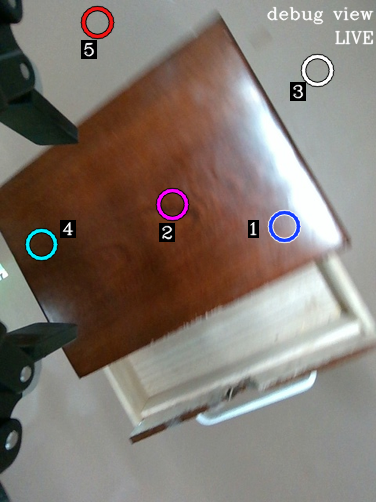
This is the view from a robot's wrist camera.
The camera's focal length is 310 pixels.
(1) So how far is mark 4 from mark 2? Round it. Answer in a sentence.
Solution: I get 17 cm.
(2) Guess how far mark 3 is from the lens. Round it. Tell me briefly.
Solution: 46 cm or so.
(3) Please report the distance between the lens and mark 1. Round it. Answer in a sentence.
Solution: Its depth is about 30 cm.
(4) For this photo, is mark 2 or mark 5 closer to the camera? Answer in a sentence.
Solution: It's mark 2.
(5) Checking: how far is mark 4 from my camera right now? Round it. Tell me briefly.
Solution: Approximately 37 cm.
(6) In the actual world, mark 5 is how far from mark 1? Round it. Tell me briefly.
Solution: Approximately 52 cm.
